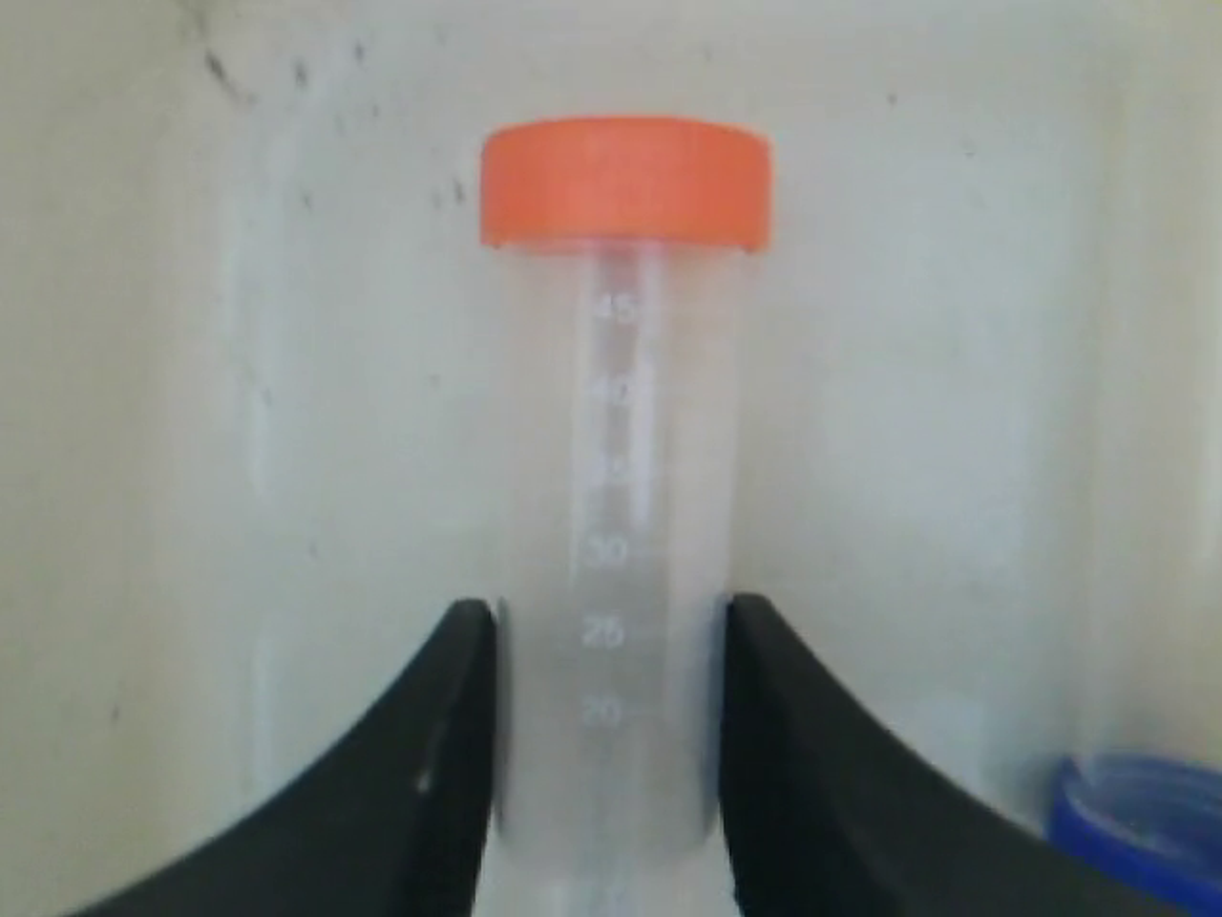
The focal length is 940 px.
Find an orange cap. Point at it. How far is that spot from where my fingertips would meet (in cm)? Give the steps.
Where the fingertips would meet: pixel (603, 669), depth: about 12.0 cm
Orange cap: pixel (673, 180), depth: about 8.5 cm
Forward = object depth - fingertip depth = 8.5 - 12.0 = -3.5 cm
Right of the fingertips: about 0.6 cm
Down from the fingertips: about -5.3 cm
Total distance = sqrt(forward^2 + right^2 + down^2) = sqrt((-3.5)^2 + 0.6^2 + (-5.3)^2) = 6.4 cm
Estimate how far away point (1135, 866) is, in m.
0.110
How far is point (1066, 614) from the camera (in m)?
0.127
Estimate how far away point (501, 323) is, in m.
0.124
